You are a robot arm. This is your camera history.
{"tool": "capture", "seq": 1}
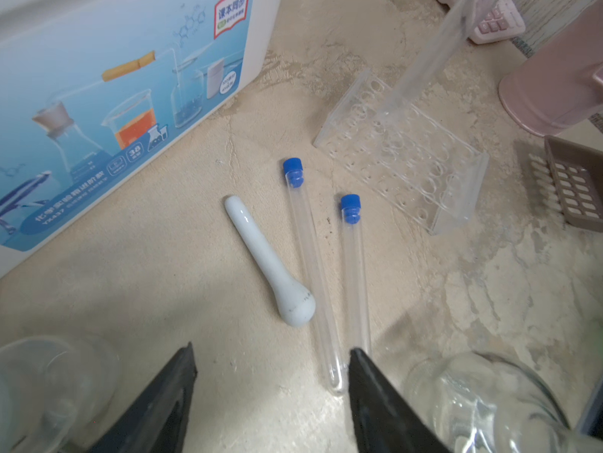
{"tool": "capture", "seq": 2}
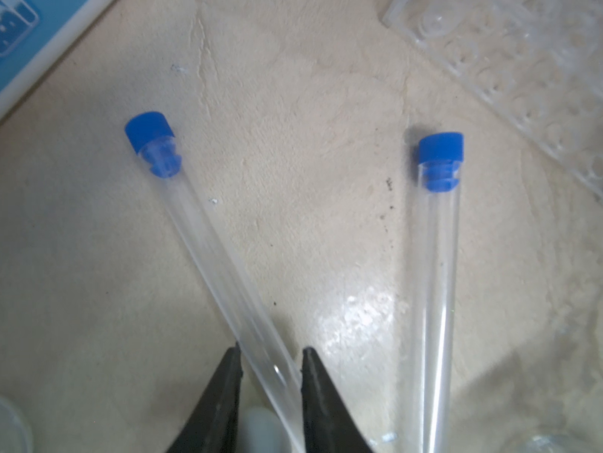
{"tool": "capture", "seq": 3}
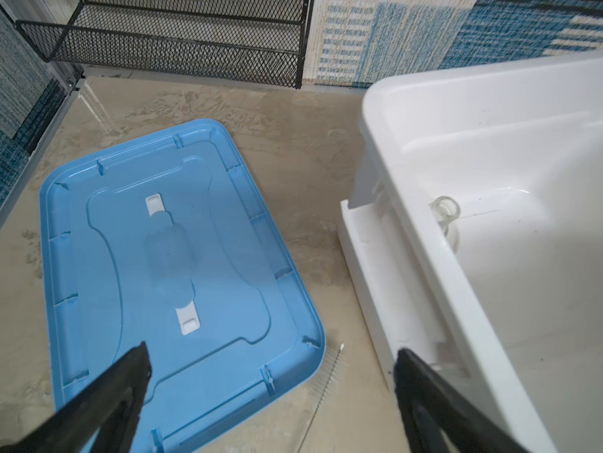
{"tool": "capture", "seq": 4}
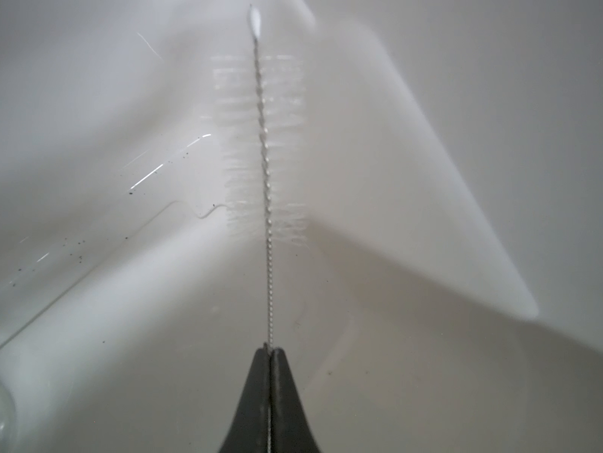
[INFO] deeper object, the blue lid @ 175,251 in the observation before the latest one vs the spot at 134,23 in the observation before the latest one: the spot at 134,23 in the observation before the latest one
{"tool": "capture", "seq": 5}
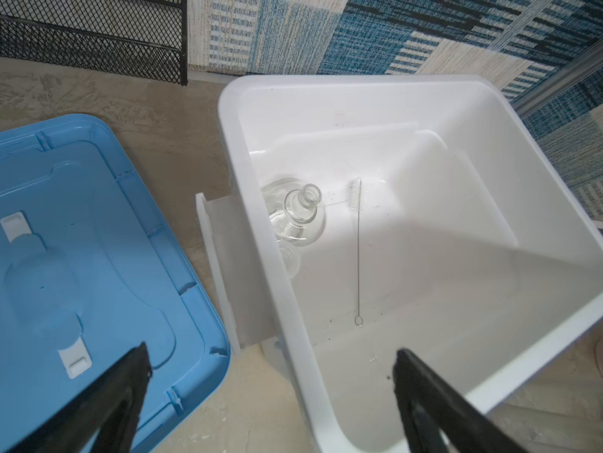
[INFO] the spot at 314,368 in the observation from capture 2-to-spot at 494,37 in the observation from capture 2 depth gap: 3.9 cm
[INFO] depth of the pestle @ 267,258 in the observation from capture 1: 17.8 cm
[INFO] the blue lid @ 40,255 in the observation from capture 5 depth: 22.2 cm
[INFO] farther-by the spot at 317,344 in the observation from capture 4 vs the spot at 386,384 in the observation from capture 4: 2.7 cm
